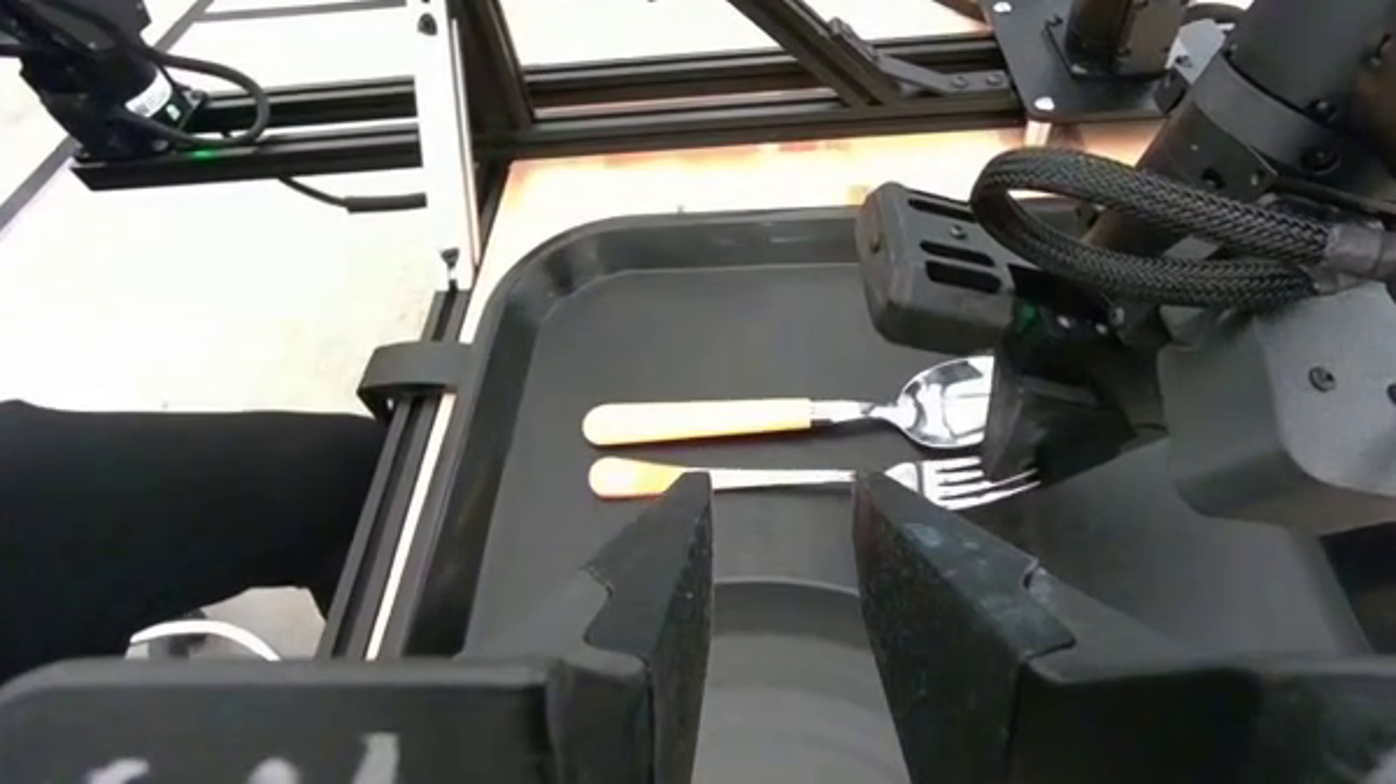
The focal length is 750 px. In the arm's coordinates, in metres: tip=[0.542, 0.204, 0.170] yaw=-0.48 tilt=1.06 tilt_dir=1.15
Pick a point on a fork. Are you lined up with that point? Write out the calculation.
Fork: pixel (785, 480)
Where the gripper would land if lowered vertically: (811, 764)
Error right in the image ≈ -0.003 m
Error up in the image ≈ 0.104 m
Image right, in the arm's axes = (cos(yaw), sin(yaw)) = (cos(-0.48), sin(-0.48)) = (0.887, -0.462)
Image up, in the arm's axes = (-sin(yaw), cos(yaw)) = (0.462, 0.887)
Move = error right × image right + error up × image up = -0.003 × (0.887, -0.462) + 0.104 × (0.462, 0.887) = (0.045, 0.094) m
Target = tip + move = (0.542, 0.204) + (0.045, 0.094) = (0.587, 0.298) m
Distance to move = √(0.045² + 0.094²) = 0.104 m
Lined up (within 0.02 m)? 0.104 ≥ 0.02, so no
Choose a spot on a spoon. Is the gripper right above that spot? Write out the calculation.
Spoon: pixel (773, 419)
Where the gripper would land if lowered vertically: (811, 764)
Error right in the image ≈ -0.007 m
Error up in the image ≈ 0.130 m
Image right, in the arm's axes = (cos(yaw), sin(yaw)) = (cos(-0.48), sin(-0.48)) = (0.887, -0.462)
Image up, in the arm's axes = (-sin(yaw), cos(yaw)) = (0.462, 0.887)
Move = error right × image right + error up × image up = -0.007 × (0.887, -0.462) + 0.130 × (0.462, 0.887) = (0.054, 0.119) m
Target = tip + move = (0.542, 0.204) + (0.054, 0.119) = (0.596, 0.323) m
Distance to move = √(0.054² + 0.119²) = 0.131 m
Lined up (within 0.02 m)? 0.131 ≥ 0.02, so no
